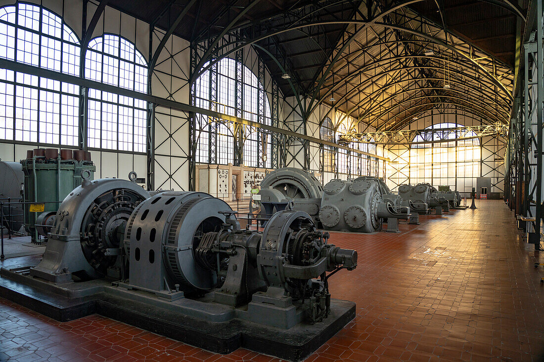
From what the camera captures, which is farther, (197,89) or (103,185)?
(197,89)

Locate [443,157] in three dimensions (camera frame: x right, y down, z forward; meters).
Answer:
(22.18, -3.01, 46.53)

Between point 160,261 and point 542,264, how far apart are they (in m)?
7.36

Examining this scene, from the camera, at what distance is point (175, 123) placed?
20562 millimetres

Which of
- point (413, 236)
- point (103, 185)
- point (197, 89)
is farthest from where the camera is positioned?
point (197, 89)

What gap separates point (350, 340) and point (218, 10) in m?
20.5

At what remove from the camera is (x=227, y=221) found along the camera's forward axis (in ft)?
15.3

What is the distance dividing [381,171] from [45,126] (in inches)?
1732

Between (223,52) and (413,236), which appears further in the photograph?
(223,52)

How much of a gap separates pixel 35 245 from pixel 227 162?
15.9 meters

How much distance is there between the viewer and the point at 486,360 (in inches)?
131

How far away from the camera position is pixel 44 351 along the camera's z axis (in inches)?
139

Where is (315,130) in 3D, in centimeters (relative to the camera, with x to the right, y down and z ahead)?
(411, -479, 3378)

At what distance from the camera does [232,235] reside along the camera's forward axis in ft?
14.1

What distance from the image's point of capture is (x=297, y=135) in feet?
88.3

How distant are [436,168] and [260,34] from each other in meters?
32.5

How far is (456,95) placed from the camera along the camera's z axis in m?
40.5

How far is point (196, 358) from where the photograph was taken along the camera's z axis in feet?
11.1

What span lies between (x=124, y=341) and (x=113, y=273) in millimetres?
1729

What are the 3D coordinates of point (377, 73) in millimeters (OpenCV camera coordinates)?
(9538, -9785, 32625)

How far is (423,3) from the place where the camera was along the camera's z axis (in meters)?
20.8

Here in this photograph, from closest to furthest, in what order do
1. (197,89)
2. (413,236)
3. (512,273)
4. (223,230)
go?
1. (223,230)
2. (512,273)
3. (413,236)
4. (197,89)
